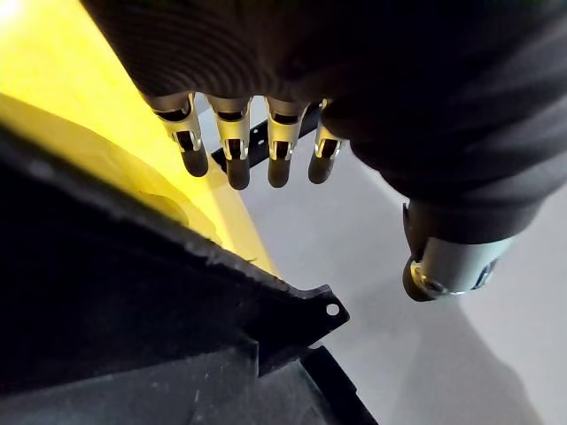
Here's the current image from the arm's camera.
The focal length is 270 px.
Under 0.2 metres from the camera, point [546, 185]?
Yes.
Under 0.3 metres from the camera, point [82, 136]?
Yes.
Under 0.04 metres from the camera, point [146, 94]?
No.
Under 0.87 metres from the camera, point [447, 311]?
Yes.
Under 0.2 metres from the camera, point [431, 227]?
Yes.
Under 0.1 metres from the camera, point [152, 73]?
Yes.
